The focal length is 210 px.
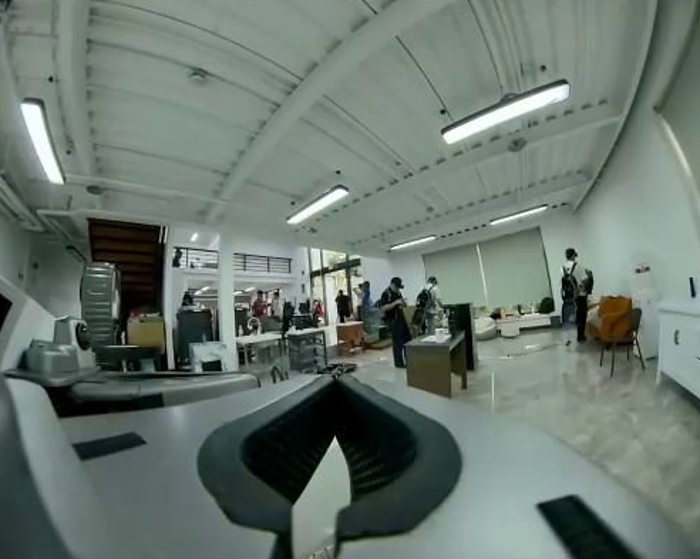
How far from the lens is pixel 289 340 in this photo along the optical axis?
13.759ft

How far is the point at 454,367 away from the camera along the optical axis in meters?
2.63

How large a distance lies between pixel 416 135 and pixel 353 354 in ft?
14.71

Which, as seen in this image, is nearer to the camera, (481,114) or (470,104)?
(481,114)

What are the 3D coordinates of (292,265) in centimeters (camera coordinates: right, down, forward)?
(-150.4, -37.0, 549.1)

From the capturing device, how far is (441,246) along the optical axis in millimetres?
5110

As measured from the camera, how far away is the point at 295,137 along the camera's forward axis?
1.91 meters

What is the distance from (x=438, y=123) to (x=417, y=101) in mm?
400

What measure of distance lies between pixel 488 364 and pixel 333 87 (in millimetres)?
4075

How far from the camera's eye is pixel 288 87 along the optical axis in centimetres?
132.2

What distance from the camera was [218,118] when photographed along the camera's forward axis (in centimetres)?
146.0

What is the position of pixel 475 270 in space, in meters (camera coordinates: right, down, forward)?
(3.050, -0.189, 4.858)

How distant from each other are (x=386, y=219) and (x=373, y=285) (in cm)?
173.6

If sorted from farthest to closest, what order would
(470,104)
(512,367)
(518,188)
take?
(518,188) > (512,367) > (470,104)

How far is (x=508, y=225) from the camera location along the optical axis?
4.26 meters

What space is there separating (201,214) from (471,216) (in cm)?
509.8

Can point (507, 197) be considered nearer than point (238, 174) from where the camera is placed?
No

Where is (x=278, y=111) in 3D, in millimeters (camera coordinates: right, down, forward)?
(-605, -1450, 1506)

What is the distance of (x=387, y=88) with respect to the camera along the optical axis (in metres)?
1.43

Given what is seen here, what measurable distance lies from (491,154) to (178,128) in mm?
3347

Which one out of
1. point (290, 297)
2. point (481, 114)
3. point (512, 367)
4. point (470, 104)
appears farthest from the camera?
point (290, 297)

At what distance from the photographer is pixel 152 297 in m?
3.32

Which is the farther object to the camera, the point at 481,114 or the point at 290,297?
the point at 290,297
